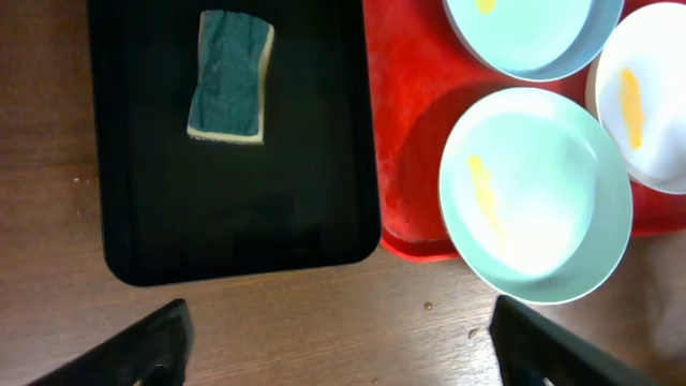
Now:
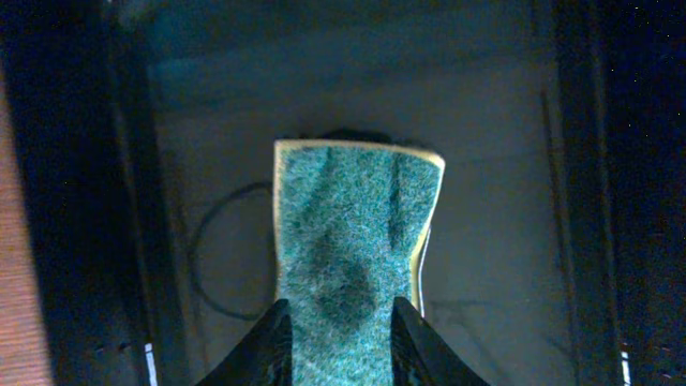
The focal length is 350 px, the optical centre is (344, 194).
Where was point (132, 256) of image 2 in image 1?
[120, 65]
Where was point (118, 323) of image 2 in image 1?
[114, 88]
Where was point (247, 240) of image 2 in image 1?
[183, 66]
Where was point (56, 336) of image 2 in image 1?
[95, 68]
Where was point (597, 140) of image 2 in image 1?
[344, 37]
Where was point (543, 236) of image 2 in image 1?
[323, 77]
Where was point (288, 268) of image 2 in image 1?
[204, 67]
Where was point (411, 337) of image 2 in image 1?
on the gripper
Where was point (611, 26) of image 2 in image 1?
out of view
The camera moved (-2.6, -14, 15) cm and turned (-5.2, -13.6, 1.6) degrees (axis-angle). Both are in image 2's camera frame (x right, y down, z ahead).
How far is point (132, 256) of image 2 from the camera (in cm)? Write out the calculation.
In image 1: (120, 65)
Lens distortion: small
With the camera's turn undone = (120, 65) rotated by (5.2, 13.6, -1.6) degrees = (214, 49)
Shift in y = 49 - 256 = -207 px
Pixels from centre = 49 - 194 = -145 px
Depth = (focal length * move down - pixels from centre * move ahead) / shift = (350 * (-14) - (-145) * 15) / (-207) = (-4900 - (-2175)) / (-207) = -2725 / (-207) = 13.2 cm
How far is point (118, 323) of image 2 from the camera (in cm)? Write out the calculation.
In image 1: (114, 88)
Lens distortion: small
With the camera's turn undone = (114, 88) rotated by (5.2, 13.6, -1.6) degrees = (211, 72)
Shift in y = 72 - 323 = -251 px
Pixels from centre = 72 - 194 = -122 px
Depth = (focal length * move down - pixels from centre * move ahead) / shift = (350 * (-14) - (-122) * 15) / (-251) = (-4900 - (-1830)) / (-251) = -3070 / (-251) = 12.2 cm
